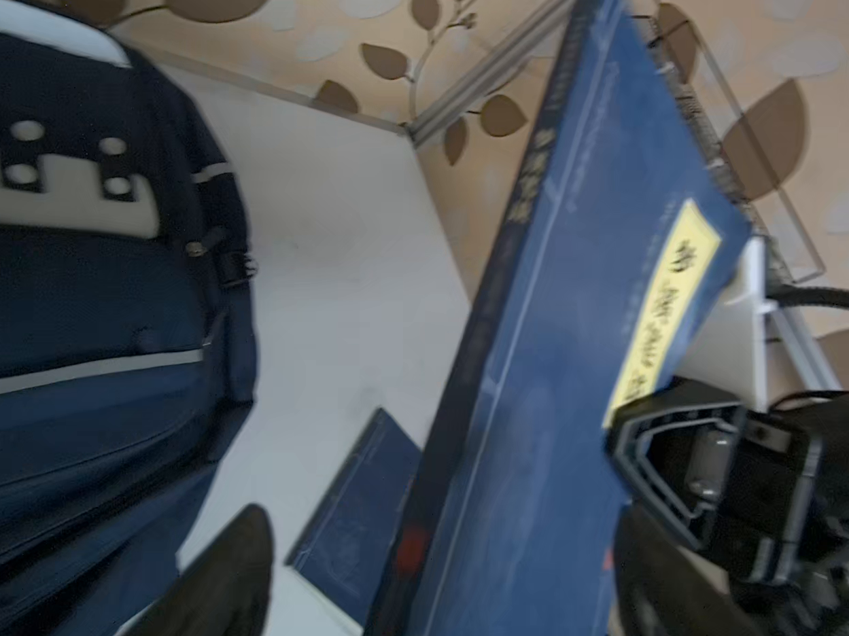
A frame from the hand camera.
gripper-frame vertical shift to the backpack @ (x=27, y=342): down by 0.074 meters
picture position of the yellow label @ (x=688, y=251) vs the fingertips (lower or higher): higher
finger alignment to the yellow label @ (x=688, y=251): right by 0.104 meters; up by 0.007 meters
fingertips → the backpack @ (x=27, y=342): 0.313 meters
